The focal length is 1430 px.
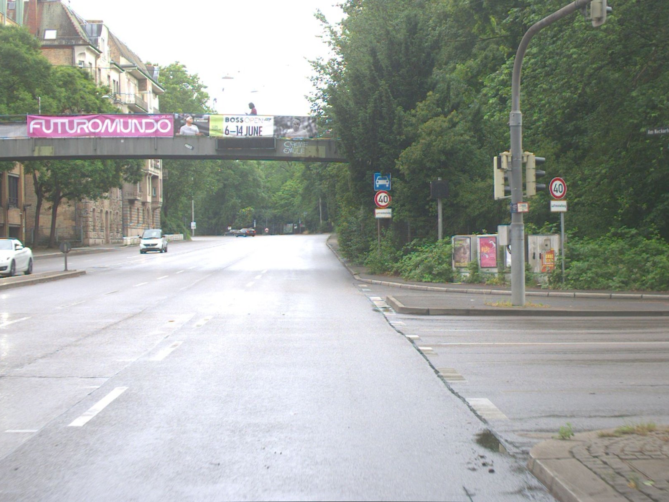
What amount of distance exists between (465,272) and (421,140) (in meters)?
7.05

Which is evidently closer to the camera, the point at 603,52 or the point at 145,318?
the point at 145,318

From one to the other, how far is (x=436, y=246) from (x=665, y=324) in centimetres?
1883

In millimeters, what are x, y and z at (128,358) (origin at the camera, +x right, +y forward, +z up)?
(-2513, 17465, -1305)

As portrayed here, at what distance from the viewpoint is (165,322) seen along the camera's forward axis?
24.3 meters

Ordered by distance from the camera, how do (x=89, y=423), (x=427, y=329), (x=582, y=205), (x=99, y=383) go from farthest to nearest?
1. (x=582, y=205)
2. (x=427, y=329)
3. (x=99, y=383)
4. (x=89, y=423)

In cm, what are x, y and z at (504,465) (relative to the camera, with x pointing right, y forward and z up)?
(114, 958, -142)

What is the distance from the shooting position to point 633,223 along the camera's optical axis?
1702 inches

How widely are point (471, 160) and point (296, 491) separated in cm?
4023

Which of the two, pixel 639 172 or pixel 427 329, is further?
pixel 639 172

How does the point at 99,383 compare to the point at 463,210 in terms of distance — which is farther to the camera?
the point at 463,210

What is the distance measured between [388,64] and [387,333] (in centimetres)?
2949

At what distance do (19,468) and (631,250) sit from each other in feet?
102

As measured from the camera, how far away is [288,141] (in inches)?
2356

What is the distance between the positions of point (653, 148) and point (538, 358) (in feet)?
85.0

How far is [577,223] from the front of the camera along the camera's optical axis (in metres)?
43.7

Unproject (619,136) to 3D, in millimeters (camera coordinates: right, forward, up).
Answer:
(9737, 48967, 3901)

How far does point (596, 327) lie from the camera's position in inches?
972

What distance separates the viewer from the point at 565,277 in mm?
39849

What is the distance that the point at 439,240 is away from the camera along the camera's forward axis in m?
46.8

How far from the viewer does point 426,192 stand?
4759 centimetres

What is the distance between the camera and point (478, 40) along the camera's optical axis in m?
70.0

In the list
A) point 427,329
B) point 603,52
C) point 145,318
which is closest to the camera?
point 427,329
